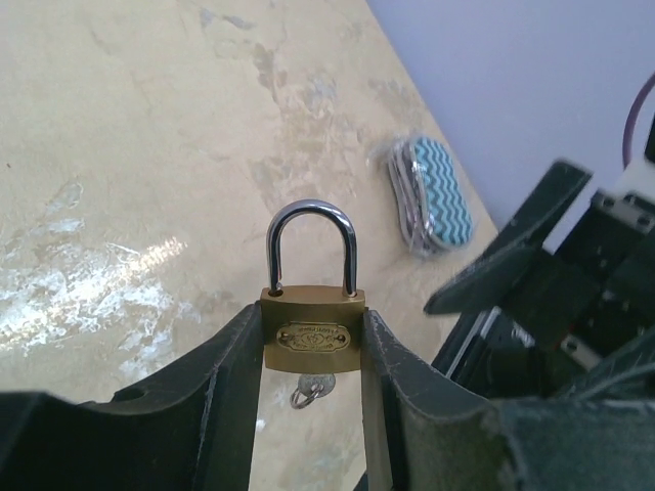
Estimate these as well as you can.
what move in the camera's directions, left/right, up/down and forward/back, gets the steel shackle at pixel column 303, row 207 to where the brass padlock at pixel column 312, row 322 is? Right 0.002 metres, then down 0.039 metres, then forward 0.010 metres
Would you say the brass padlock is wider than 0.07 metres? No
